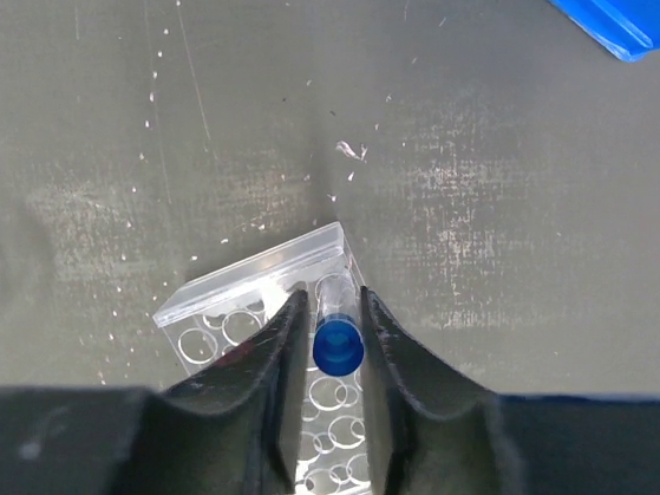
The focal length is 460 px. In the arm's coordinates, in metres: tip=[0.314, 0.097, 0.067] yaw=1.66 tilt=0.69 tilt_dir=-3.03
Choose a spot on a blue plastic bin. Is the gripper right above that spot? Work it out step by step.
Blue plastic bin: at (641, 0)
Spot straight below the gripper: (334, 300)
Gap right in the picture ≈ 0.098 m
Gap up in the picture ≈ 0.097 m
Picture right, in the arm's axes = (cos(yaw), sin(yaw)) = (cos(1.66), sin(1.66)) = (-0.089, 0.996)
Picture up, in the arm's axes = (-sin(yaw), cos(yaw)) = (-0.996, -0.089)
Move = gap right · picture right + gap up · picture up = 0.098 · (-0.089, 0.996) + 0.097 · (-0.996, -0.089) = (-0.105, 0.089) m
Target = tip + move = (0.314, 0.097) + (-0.105, 0.089) = (0.209, 0.186) m
Length of the move = √((-0.105)² + 0.089²) = 0.138 m
Lined up (within 0.02 m)? 0.138 ≥ 0.02, so no
